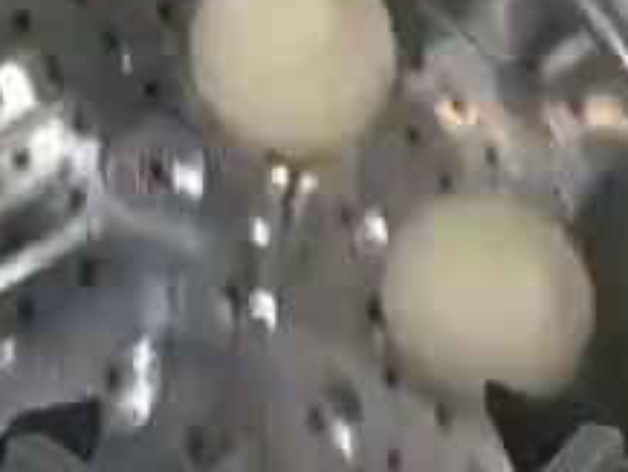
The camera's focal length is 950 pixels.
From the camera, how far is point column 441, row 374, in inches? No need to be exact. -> Looks like 13 inches.
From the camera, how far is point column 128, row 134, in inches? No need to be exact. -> Looks like 13 inches.
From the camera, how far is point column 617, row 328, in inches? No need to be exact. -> Looks like 13 inches.
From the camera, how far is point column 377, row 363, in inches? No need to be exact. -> Looks like 13 inches.
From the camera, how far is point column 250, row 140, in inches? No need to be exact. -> Looks like 13 inches.
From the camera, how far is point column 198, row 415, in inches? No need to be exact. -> Looks like 13 inches.
